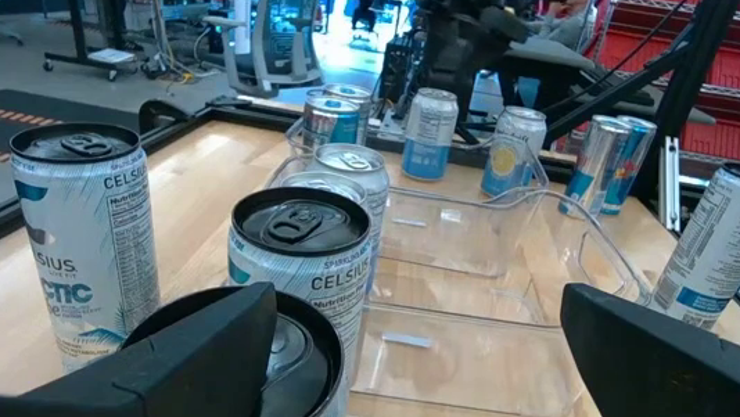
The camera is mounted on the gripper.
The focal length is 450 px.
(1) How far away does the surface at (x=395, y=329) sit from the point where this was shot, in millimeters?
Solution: About 375 mm.
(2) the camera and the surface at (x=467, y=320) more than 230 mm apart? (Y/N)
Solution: Y.
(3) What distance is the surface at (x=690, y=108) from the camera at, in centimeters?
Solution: About 66.4 cm.
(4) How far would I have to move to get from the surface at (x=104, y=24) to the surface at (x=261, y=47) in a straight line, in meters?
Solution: About 2.128 m.
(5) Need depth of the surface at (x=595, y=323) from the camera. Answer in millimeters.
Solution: About 91 mm.
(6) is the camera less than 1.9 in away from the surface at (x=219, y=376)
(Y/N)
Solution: N.
